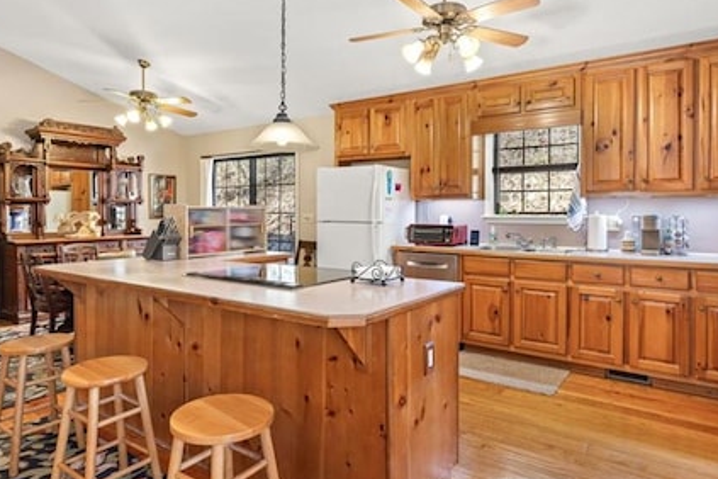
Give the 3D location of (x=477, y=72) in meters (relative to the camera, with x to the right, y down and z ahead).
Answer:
(1.07, -1.50, 4.32)

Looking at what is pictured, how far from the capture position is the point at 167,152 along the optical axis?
7.21 meters

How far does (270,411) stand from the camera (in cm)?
164

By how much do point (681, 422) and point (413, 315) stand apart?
2146 millimetres

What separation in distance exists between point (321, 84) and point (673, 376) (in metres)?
4.03

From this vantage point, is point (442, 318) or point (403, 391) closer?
point (403, 391)

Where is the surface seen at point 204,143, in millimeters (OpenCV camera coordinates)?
(-2326, -1441, 7215)

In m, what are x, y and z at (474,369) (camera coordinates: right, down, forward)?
(0.91, 1.02, 3.76)

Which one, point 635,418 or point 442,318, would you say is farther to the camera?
point 635,418

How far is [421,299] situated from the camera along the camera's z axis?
177cm

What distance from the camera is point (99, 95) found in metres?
6.47

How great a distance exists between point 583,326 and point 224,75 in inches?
173

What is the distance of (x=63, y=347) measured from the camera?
8.23 feet

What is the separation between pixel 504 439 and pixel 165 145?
638cm

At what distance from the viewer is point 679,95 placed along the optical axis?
3489mm

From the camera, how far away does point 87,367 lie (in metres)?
2.03

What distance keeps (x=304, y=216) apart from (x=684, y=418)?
445 centimetres

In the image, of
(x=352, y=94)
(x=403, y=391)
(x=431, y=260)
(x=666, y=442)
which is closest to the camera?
(x=403, y=391)

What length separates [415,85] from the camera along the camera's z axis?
15.4ft

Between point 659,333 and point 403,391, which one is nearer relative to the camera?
point 403,391

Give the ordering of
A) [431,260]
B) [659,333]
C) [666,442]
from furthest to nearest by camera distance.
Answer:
[431,260]
[659,333]
[666,442]

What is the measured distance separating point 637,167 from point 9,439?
4.48m

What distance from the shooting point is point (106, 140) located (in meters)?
6.16
